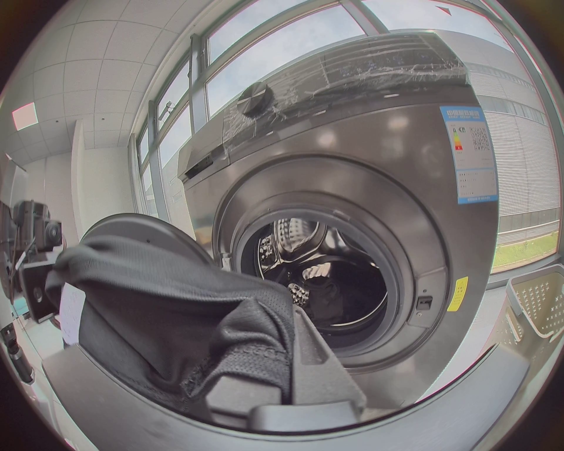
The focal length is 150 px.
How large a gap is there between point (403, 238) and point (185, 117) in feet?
7.382

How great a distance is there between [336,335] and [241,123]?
457 millimetres

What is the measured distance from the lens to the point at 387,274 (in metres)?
0.173

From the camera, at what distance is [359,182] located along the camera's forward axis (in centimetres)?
16.4

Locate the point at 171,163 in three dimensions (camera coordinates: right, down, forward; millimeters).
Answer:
(-1524, -851, 1752)

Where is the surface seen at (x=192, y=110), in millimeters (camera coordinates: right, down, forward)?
(-829, -1061, 1080)

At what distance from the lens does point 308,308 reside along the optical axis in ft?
1.189

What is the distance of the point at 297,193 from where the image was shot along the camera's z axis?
0.211 m

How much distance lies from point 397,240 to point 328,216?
9.2cm

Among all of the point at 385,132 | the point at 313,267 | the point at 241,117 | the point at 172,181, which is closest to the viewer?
the point at 385,132

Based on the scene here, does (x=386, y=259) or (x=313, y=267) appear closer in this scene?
(x=386, y=259)

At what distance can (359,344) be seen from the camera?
217 mm

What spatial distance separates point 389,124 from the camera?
0.416ft

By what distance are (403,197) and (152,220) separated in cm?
44.0

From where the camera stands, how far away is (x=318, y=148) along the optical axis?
17.5 centimetres

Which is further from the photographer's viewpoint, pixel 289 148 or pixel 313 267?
pixel 313 267

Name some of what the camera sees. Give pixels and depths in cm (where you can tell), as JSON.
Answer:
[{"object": "drum", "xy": [329, 282], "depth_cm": 38.1}, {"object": "garment", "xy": [170, 305]}]

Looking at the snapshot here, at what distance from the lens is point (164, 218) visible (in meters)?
2.081
